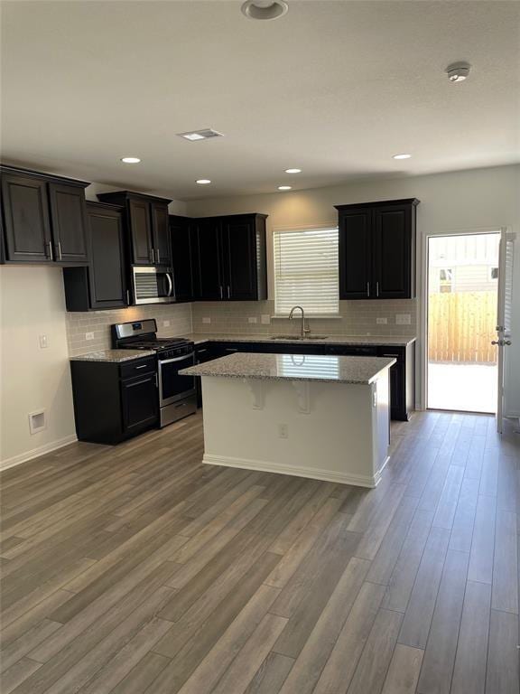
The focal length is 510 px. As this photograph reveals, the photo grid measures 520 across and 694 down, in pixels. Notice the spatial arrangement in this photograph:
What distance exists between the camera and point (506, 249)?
195 inches

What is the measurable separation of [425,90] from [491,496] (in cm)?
278

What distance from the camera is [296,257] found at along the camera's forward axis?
6.64 metres

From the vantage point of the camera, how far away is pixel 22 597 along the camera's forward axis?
8.81 ft

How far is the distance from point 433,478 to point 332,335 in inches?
106

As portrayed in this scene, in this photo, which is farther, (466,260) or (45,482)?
(466,260)

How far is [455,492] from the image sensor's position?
3770 millimetres

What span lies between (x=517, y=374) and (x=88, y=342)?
474 centimetres

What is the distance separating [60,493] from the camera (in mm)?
4012

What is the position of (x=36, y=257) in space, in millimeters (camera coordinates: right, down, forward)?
(-1933, -769, 4402)

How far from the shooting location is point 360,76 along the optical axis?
2803 mm

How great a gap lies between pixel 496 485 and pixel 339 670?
2.31 meters

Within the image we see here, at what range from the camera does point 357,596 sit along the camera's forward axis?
2.59 metres

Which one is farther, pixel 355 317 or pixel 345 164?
pixel 355 317

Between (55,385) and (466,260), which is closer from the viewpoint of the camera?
(55,385)

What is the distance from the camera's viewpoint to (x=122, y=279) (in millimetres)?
5539

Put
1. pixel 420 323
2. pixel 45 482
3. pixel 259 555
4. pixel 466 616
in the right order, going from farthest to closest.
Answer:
pixel 420 323, pixel 45 482, pixel 259 555, pixel 466 616

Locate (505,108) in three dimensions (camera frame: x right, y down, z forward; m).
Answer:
(1.66, -1.61, 3.44)

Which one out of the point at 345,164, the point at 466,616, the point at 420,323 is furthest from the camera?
the point at 420,323

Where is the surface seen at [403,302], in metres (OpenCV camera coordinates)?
(1.70, -0.53, 6.03)

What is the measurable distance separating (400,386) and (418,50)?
3.67 m

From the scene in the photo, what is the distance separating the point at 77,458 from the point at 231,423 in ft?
5.14

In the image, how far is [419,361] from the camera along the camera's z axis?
6.06m
